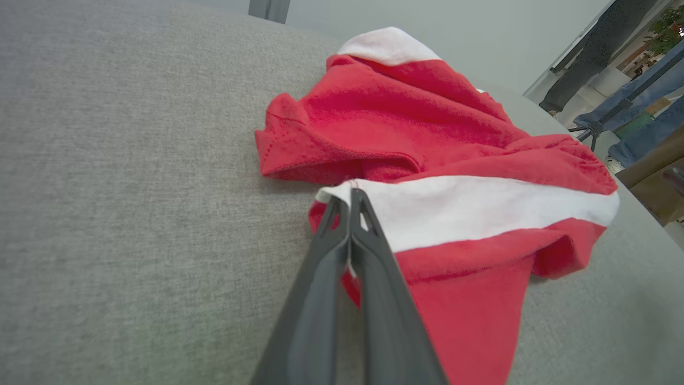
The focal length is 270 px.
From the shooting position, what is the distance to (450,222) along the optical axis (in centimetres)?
13.5

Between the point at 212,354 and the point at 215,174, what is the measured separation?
0.242ft

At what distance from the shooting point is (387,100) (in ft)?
0.528

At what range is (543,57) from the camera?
0.863 metres

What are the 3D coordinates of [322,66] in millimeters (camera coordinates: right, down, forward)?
(-17, -111, 228)

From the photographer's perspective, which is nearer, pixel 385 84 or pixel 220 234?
pixel 220 234

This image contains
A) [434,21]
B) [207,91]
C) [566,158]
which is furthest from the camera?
[434,21]

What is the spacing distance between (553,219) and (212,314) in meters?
0.194

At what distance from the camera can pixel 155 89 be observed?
139mm

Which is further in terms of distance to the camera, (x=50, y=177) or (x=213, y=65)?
(x=213, y=65)

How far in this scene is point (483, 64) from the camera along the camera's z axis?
2.637 feet

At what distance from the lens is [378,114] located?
161 mm

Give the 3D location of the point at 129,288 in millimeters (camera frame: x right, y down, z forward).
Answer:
(-71, 32, 87)

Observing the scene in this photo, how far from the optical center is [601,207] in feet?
0.603

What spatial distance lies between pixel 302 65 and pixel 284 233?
158 mm

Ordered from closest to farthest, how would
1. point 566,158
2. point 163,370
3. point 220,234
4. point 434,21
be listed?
point 163,370 → point 220,234 → point 566,158 → point 434,21

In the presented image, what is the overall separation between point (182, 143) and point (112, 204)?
0.040 metres

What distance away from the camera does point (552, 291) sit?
0.171m

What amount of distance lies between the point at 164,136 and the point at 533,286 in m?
0.227

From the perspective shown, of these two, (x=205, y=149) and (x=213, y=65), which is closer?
(x=205, y=149)

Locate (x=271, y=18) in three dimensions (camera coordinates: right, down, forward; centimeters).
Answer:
(-14.3, -35.8, 52.2)

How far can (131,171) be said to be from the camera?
4.27 inches

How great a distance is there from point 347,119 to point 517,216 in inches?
4.51
